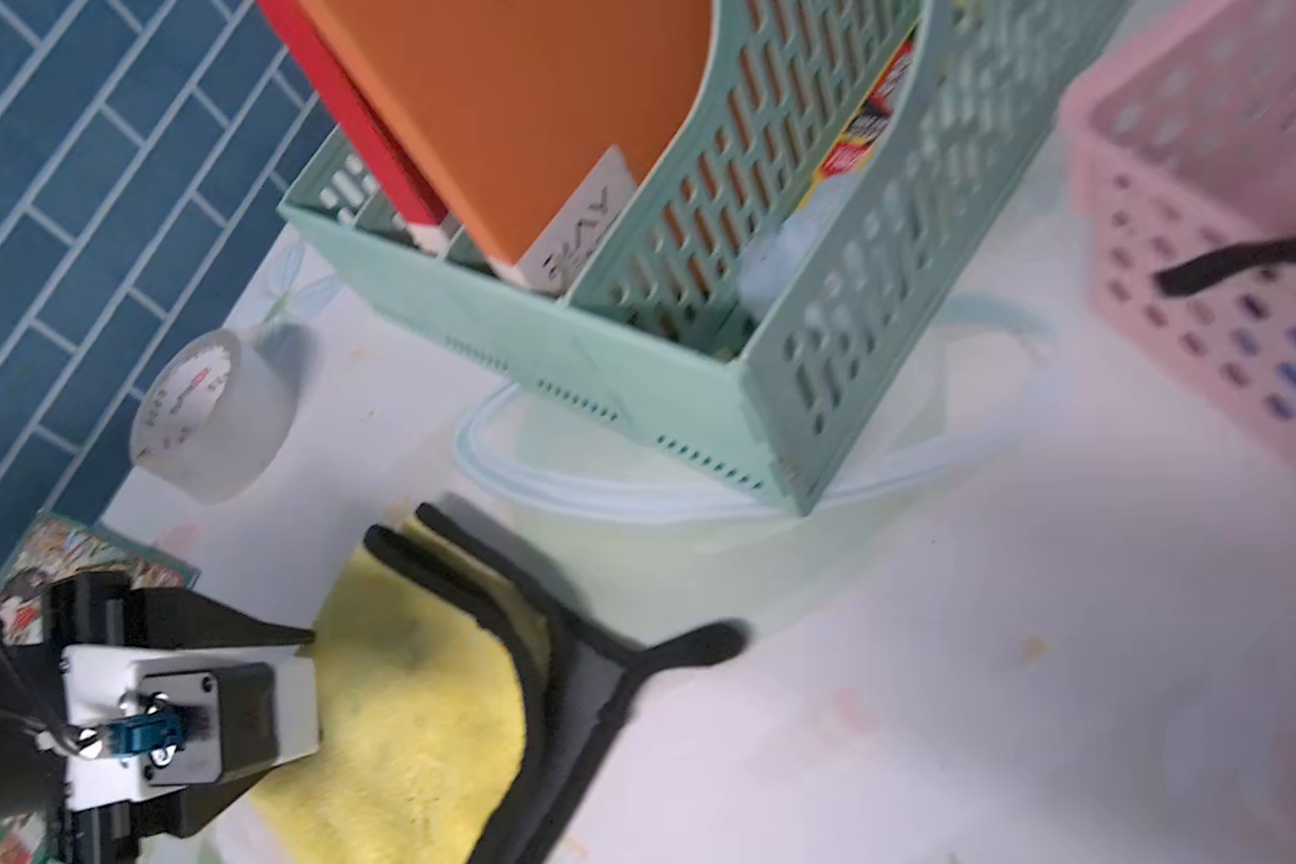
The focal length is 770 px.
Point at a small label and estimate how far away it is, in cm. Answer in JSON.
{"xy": [553, 263], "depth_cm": 30.0}
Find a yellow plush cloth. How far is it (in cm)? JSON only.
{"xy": [379, 813], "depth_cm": 32.7}
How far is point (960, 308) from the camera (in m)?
0.31
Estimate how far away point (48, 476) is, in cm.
59.2
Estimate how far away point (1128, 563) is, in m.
0.24
